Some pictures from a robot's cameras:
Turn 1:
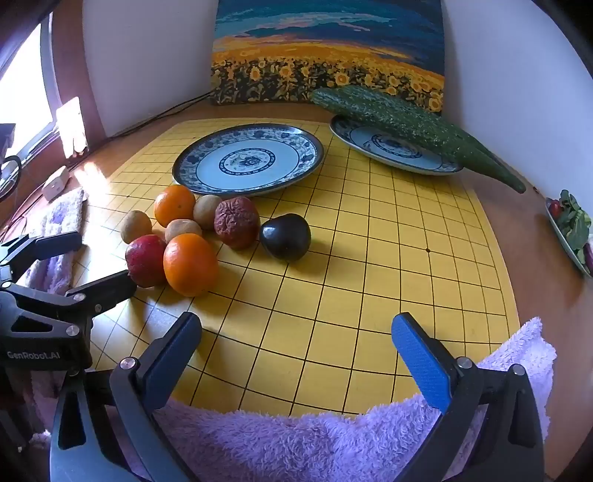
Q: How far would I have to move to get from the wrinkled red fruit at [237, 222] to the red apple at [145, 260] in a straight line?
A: 59 mm
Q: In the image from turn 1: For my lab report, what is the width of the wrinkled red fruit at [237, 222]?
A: 28 mm
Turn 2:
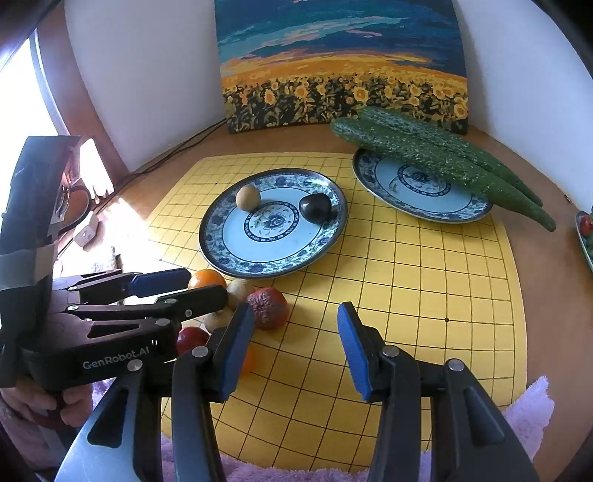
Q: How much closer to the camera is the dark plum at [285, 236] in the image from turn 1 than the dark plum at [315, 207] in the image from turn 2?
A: 74 mm
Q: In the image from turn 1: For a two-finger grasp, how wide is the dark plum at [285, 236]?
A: 28 mm
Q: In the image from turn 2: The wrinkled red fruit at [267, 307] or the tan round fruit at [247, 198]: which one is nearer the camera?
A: the wrinkled red fruit
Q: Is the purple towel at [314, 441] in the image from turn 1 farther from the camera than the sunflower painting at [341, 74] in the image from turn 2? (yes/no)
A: no
